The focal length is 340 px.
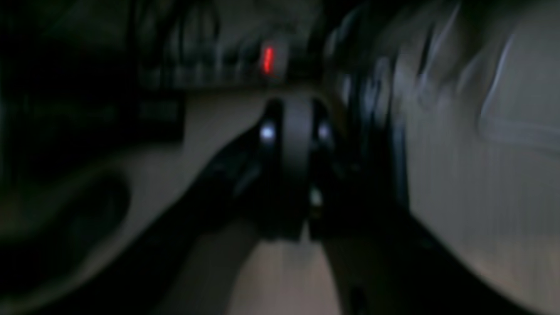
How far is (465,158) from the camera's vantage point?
18.8 cm

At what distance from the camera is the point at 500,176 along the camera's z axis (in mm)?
186

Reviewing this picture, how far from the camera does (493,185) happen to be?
0.613 feet

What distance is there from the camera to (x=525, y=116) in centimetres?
18.3

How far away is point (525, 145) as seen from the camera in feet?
0.604

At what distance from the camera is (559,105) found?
0.596ft

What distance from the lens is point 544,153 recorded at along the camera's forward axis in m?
0.184
